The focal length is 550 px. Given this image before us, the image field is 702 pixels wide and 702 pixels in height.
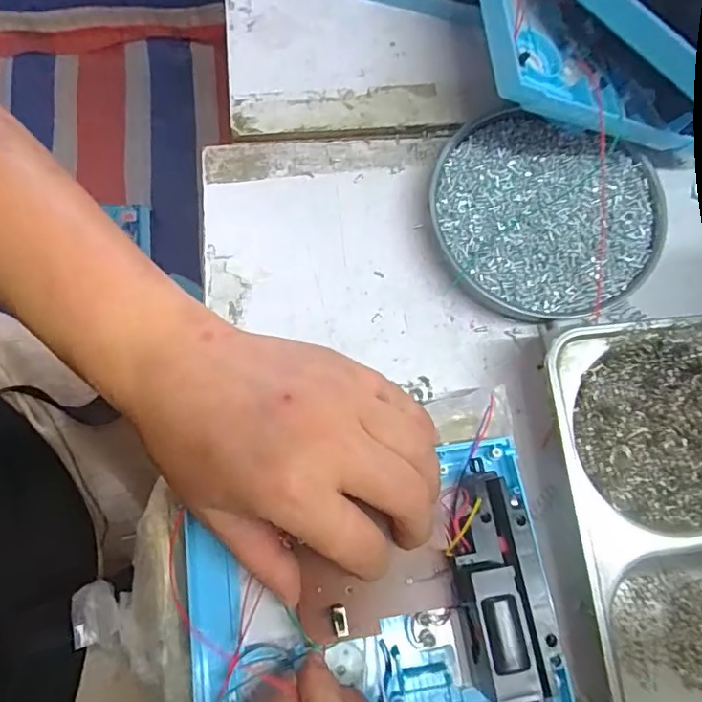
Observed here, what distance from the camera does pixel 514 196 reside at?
1.108 feet

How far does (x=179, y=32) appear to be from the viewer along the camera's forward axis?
3.719 ft

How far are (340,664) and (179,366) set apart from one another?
0.505 feet

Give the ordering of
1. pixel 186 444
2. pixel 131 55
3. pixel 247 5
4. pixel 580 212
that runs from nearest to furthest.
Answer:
1. pixel 186 444
2. pixel 580 212
3. pixel 247 5
4. pixel 131 55

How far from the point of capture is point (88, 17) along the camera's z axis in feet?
3.577

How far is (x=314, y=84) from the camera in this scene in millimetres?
354

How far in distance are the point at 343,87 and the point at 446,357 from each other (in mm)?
187

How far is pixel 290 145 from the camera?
1.160 feet

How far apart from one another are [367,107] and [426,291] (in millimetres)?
127

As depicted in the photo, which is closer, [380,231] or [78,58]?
[380,231]

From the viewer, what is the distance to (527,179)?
1.117 feet

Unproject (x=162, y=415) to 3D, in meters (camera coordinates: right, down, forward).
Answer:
(-0.074, 0.025, 0.215)

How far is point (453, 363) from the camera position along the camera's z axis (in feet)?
1.069

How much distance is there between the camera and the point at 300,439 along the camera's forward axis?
0.204 metres

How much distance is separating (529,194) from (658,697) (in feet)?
0.934

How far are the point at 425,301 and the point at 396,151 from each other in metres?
0.104

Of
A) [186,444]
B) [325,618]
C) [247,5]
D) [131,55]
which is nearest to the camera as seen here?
[186,444]

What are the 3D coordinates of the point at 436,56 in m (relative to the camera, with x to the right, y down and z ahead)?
(0.057, -0.194, 0.362)

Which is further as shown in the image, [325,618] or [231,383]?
[325,618]

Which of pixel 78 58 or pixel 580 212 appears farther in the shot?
pixel 78 58

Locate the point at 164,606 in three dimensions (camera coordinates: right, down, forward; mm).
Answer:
(-86, 118, 253)

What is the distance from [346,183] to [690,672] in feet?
1.096

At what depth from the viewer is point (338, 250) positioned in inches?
13.33
